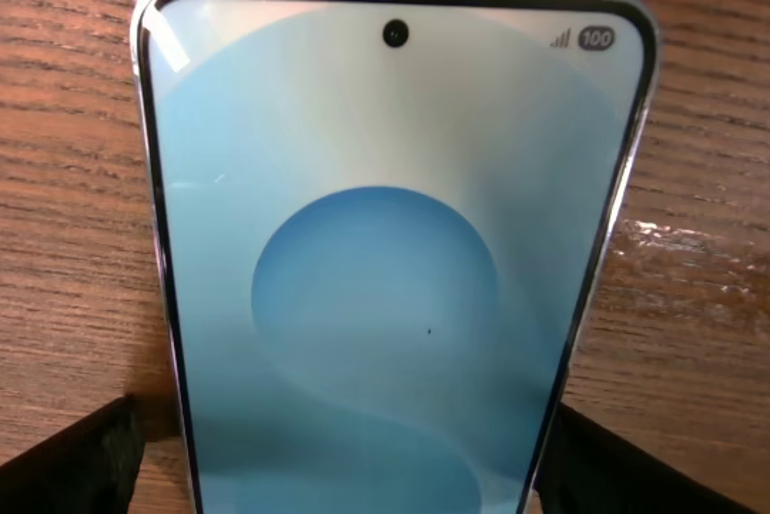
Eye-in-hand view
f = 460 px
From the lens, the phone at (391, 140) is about 7 centimeters away.
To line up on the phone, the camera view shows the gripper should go up.
